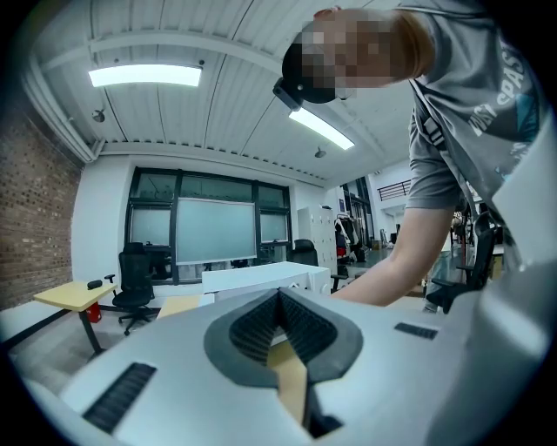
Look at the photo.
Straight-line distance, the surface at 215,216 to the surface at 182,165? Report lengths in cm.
123.1 centimetres
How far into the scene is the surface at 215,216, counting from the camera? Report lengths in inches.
102.5 inches
